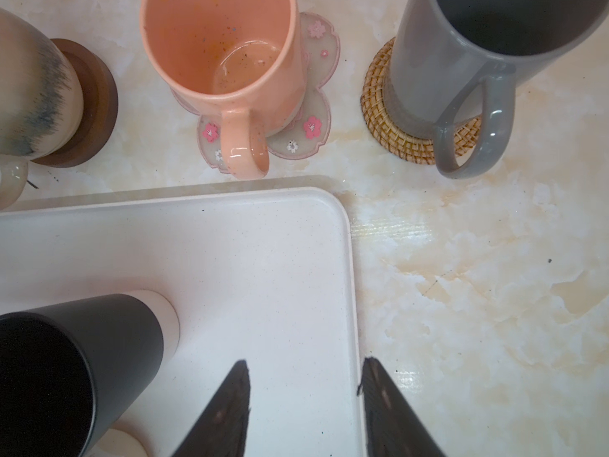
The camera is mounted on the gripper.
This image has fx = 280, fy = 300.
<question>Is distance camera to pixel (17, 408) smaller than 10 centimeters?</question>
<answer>no</answer>
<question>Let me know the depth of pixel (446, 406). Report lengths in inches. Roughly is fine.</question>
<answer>roughly 9 inches</answer>
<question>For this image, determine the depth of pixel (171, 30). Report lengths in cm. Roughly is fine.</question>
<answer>roughly 17 centimeters</answer>
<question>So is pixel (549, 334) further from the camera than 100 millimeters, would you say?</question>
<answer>yes</answer>
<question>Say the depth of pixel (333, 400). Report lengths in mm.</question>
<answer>roughly 239 millimeters</answer>
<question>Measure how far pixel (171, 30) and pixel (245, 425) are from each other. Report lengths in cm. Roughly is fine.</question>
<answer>roughly 20 centimeters</answer>
